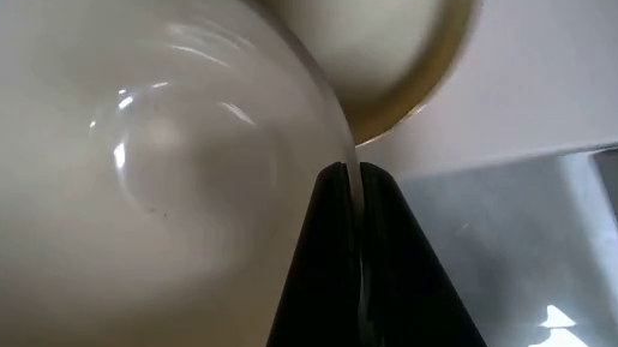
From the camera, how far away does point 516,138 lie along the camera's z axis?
1.374 ft

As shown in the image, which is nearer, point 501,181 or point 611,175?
point 611,175

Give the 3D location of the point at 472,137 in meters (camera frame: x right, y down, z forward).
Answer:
(0.184, -0.041, 0.433)

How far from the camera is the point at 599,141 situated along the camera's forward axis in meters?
0.395

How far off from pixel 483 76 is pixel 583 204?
0.845ft

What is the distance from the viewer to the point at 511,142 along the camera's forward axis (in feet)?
1.379

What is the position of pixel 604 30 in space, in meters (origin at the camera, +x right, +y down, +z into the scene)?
(0.298, -0.145, 0.383)

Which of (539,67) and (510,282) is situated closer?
(539,67)

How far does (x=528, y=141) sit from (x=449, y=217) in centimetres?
19.1

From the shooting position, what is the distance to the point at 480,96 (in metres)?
0.429

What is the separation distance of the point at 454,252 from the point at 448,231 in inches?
1.32

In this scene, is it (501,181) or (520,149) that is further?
(501,181)

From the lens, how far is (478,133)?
432 millimetres

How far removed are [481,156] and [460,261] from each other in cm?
21.0

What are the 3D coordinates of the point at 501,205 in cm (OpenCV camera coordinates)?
(27.8, 4.7, 55.2)

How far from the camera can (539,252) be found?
53.7 centimetres

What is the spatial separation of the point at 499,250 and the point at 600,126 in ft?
0.749

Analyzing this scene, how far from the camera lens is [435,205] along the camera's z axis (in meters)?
0.580

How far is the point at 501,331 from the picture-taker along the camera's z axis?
553 mm

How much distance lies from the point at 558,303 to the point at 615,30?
1.189ft

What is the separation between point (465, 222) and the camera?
56.7 centimetres
